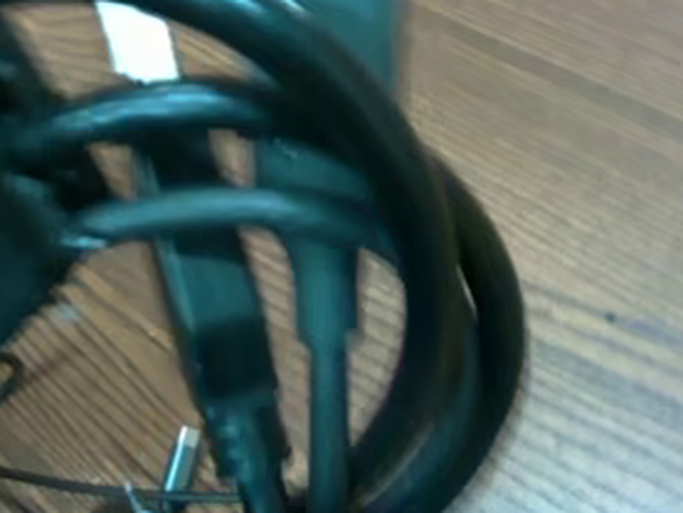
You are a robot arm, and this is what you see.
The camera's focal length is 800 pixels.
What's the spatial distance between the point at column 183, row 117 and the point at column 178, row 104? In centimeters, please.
0.1 centimeters

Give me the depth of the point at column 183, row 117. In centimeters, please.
6.7 centimeters

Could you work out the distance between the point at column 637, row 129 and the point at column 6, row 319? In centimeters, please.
34.0 centimeters

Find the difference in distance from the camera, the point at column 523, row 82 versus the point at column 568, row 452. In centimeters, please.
8.7 centimeters

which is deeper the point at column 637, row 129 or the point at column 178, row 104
the point at column 637, row 129

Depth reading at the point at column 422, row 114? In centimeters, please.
37.9 centimeters

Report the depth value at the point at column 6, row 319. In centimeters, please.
6.7 centimeters

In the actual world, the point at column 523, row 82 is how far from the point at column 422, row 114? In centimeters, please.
4.9 centimeters

